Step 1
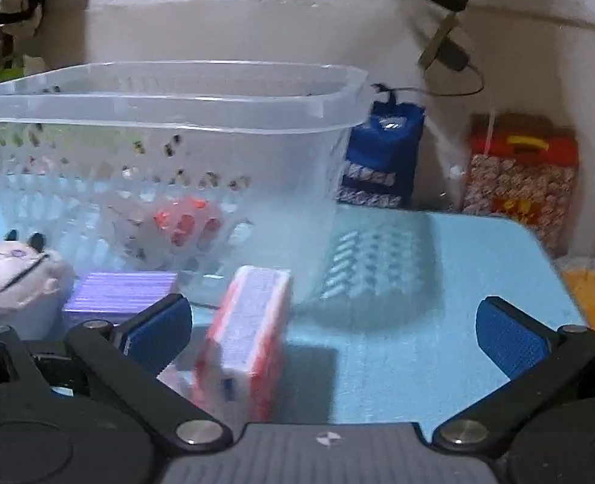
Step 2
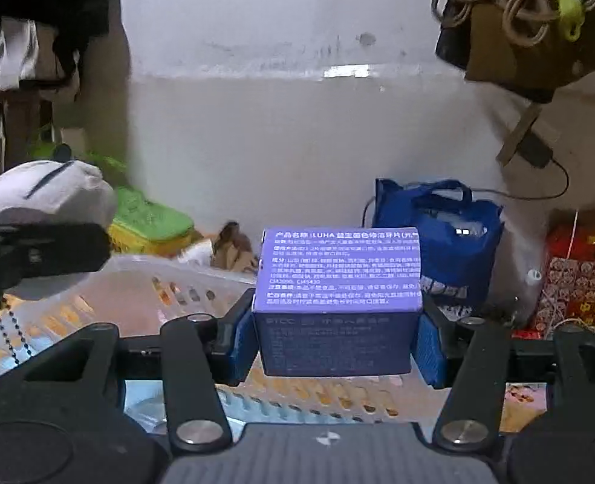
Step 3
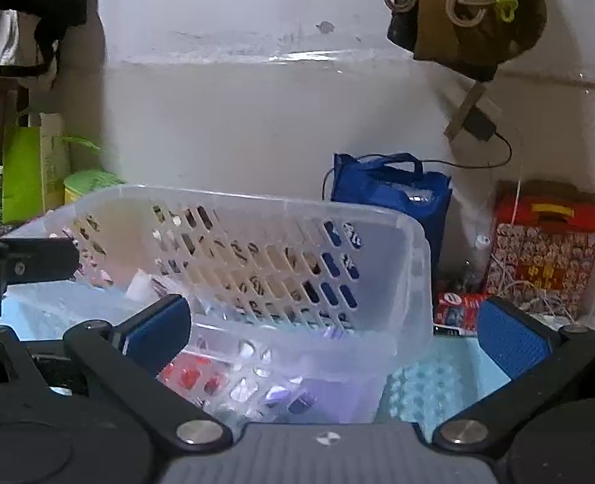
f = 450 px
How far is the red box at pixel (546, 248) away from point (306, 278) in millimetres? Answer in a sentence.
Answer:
The red box at pixel (546, 248) and point (306, 278) are 765 millimeters apart.
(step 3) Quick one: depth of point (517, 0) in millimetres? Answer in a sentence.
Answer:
Point (517, 0) has a depth from the camera of 557 millimeters.
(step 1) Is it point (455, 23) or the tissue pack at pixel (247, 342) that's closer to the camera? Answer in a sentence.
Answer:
Looking at point (455, 23) and the tissue pack at pixel (247, 342), what sits nearer the lens is the tissue pack at pixel (247, 342).
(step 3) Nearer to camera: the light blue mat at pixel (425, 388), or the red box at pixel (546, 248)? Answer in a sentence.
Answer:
Comparing the light blue mat at pixel (425, 388) and the red box at pixel (546, 248), the smaller distance from the camera belongs to the light blue mat.
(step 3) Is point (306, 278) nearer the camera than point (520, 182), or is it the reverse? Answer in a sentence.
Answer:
Between point (306, 278) and point (520, 182), the lens is nearest to point (306, 278).
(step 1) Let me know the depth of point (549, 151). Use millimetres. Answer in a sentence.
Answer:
By my estimate, point (549, 151) is 877 millimeters from the camera.
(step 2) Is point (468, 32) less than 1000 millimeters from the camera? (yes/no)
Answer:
Yes.
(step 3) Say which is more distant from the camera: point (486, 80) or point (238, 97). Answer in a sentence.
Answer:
Of point (486, 80) and point (238, 97), the more remote from the camera is point (238, 97).
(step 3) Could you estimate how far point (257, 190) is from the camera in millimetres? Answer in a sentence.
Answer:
The distance between the camera and point (257, 190) comes out to 1099 millimeters.
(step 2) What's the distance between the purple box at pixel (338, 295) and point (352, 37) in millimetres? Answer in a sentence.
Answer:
The straight-line distance between the purple box at pixel (338, 295) and point (352, 37) is 843 millimeters.
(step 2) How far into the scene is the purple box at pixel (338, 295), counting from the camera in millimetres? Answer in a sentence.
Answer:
The z-distance from the camera to the purple box at pixel (338, 295) is 122 millimeters.
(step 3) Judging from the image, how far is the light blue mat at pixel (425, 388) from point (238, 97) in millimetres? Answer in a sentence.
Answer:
The light blue mat at pixel (425, 388) and point (238, 97) sit about 860 millimeters from each other.
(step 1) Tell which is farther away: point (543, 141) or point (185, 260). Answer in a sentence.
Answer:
Ranking point (543, 141) and point (185, 260) by depth, the farther comes out as point (543, 141).
